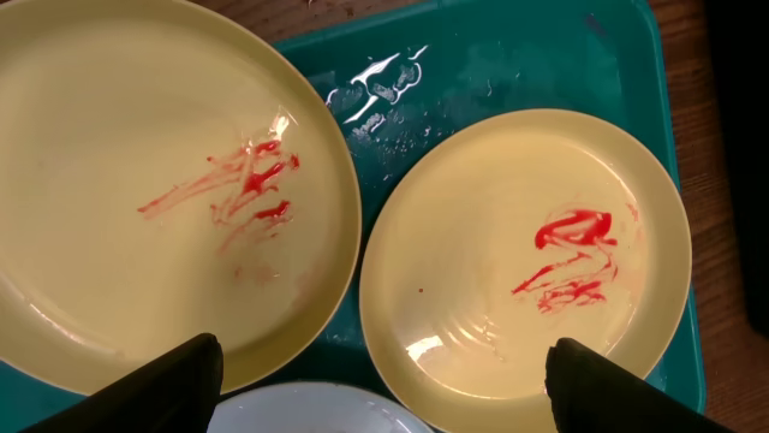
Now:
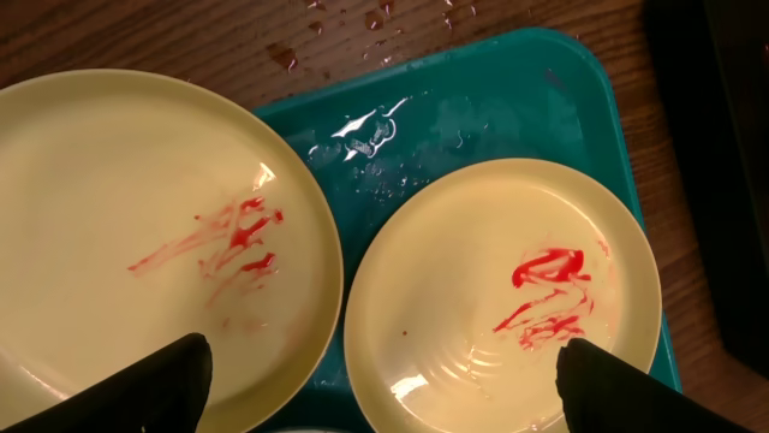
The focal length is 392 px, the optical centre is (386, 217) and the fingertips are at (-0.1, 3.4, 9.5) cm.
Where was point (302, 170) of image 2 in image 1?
[323, 112]
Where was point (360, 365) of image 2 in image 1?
[375, 322]
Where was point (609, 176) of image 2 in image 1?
[648, 134]
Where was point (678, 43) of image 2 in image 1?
out of view
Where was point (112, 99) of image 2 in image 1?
[119, 23]
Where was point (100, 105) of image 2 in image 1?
[106, 30]
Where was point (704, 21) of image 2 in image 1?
out of view
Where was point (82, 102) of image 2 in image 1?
[86, 26]
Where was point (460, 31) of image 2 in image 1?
out of view
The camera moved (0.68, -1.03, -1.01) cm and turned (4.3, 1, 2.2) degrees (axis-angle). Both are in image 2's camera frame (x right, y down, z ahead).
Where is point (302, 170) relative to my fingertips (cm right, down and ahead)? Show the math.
Match in image 1: (323, 112)
Lens distortion: small
Without the rotation = (323, 112) rotated by (-4.3, -1, -2.2) degrees = (314, 145)
Shift in y = 145 - 170 = -25 px
Pixels from centre = 145 - 217 = -72 px
Depth = (focal length * move down - pixels from centre * move ahead) / shift = (392 * (-1.03) - (-72) * (-1.01)) / (-25) = (-403.76 - 72.72) / (-25) = -476.48 / (-25) = 19.1 cm
Right of the camera = (x - centre x) * depth / focal length = (302 - 386) * 19.1 / 392 = -4.1 cm
Down from the camera = (y - centre y) * depth / focal length = (170 - 217) * 19.1 / 392 = -2.3 cm
Offset = (right, down, depth) - fingertips = (-4.1, -2.3, 19.1) - (-0.1, 3.4, 9.5) = (-4.0, -5.7, 9.6) cm
Would the fingertips close on that exact spot? no
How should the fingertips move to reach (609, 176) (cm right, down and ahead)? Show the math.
Match in image 1: (648, 134)
Lens distortion: small
Without the rotation = (648, 134) rotated by (-4.3, -1, -2.2) degrees = (632, 155)
Shift in x = 632 - 609 = 23 px
Pixels from centre = 632 - 386 = 246 px
Depth = (focal length * move right - pixels from centre * move ahead) / shift = (392 * 0.68 - 246 * (-1.01)) / 23 = (266.56 - (-248.46)) / 23 = 515.02 / 23 = 22.4 cm
Right of the camera ~ 12.9 cm
Down from the camera ~ -2.4 cm
Offset = (right, down, depth) - fingertips = (12.9, -2.4, 22.4) - (-0.1, 3.4, 9.5) = (13.0, -5.8, 12.9) cm
Would the fingertips close on that exact spot? no
